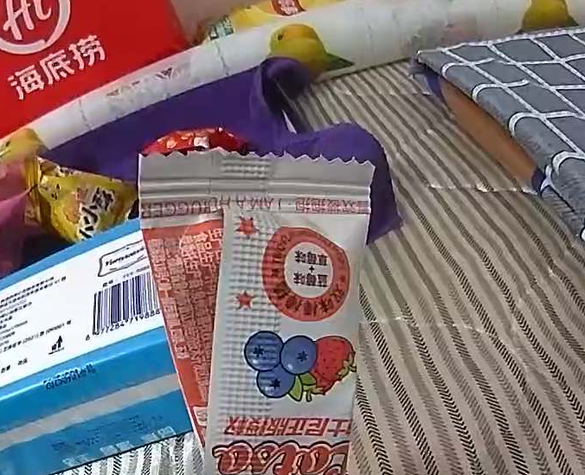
* **the point at (28, 236) z distance from camera:** 32.7 cm
* **the point at (558, 46) z distance from camera:** 36.0 cm
* **the point at (531, 139) z distance from camera:** 25.9 cm
* **the point at (331, 39) z distance from camera:** 42.8 cm
* **the point at (196, 383) z distance from camera:** 8.1 cm
* **the point at (349, 118) z distance from camera:** 40.1 cm
